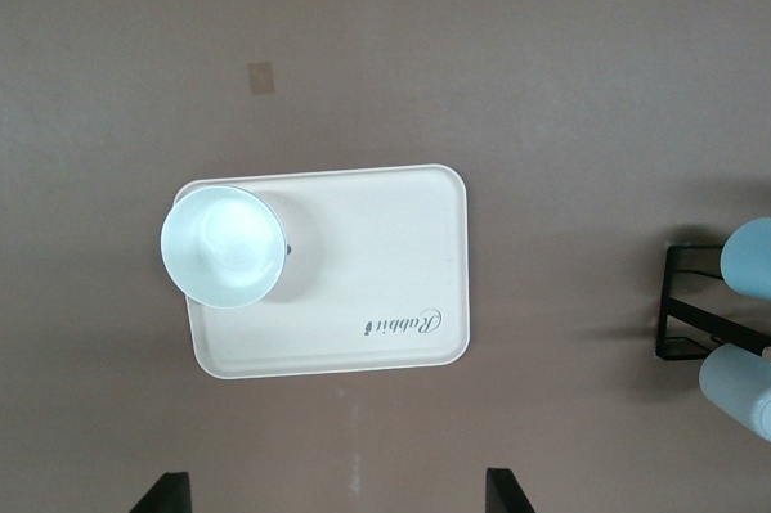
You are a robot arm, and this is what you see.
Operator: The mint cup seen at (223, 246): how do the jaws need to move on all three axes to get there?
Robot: 14.5 cm to the left, 7.7 cm up and 36.0 cm forward to get there.
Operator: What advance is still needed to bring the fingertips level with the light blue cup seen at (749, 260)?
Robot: 27.1 cm forward.
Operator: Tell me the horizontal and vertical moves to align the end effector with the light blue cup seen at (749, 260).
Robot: 33.7 cm to the right and 6.5 cm up, then it's aligned.
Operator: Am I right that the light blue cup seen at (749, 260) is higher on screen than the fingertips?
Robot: Yes.
